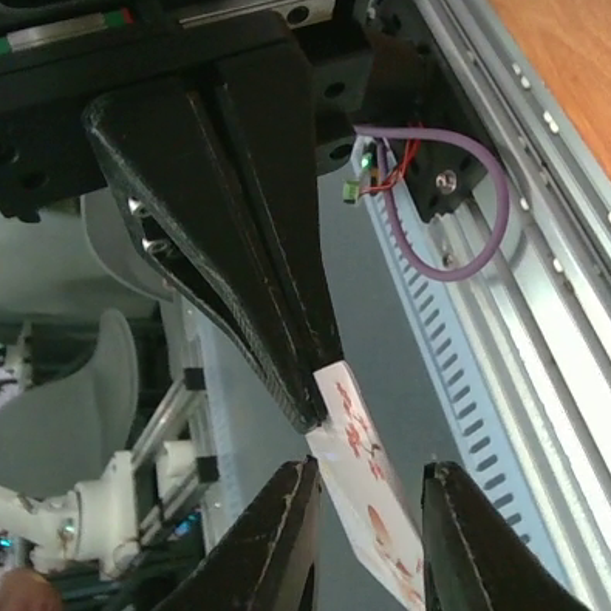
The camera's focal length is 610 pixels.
[INFO] the pale VIP card at (359,480) left/right from fingers: 0.2 centimeters left
[INFO] TCP to the pale VIP card at (359,480) along tool axis: 2.2 centimeters
